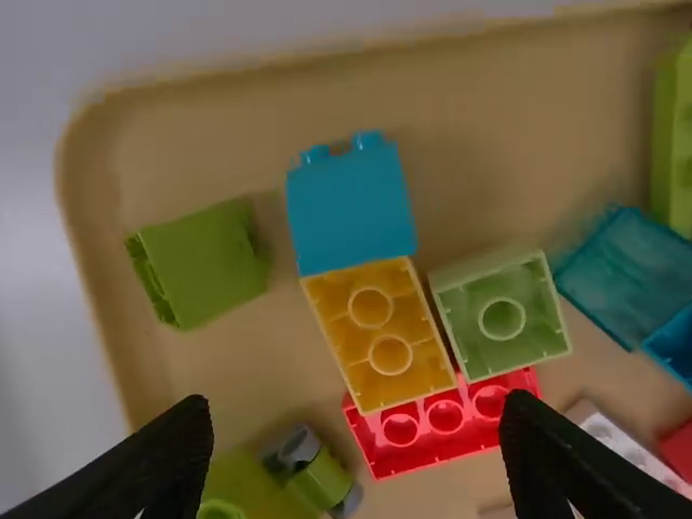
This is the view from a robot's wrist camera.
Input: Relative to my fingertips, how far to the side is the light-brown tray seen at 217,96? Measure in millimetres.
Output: Left by 47 millimetres
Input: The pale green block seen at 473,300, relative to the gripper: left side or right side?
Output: Right
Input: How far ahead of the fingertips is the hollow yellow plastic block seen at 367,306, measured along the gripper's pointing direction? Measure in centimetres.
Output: About 4.2 centimetres
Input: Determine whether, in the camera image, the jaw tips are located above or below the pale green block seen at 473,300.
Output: Below
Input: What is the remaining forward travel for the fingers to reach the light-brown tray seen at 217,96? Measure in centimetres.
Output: About 8.1 centimetres
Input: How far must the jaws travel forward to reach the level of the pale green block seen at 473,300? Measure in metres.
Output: About 0.041 metres
